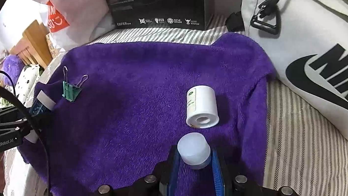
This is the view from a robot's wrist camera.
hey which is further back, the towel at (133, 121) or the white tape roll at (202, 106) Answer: towel
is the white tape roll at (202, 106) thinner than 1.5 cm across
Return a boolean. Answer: False
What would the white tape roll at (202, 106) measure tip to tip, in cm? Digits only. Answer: 4.1
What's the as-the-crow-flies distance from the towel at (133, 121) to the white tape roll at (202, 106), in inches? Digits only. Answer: 3.2
